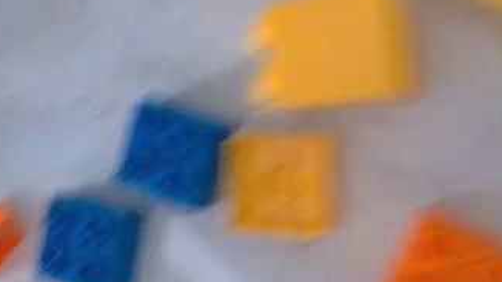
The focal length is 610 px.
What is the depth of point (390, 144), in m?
0.193
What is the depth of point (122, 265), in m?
0.217
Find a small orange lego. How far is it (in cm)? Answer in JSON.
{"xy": [447, 259], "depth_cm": 16.5}
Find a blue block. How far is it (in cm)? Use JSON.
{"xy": [88, 253], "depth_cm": 21.5}
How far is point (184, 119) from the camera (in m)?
0.202
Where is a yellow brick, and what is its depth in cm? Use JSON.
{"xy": [338, 45], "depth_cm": 17.0}
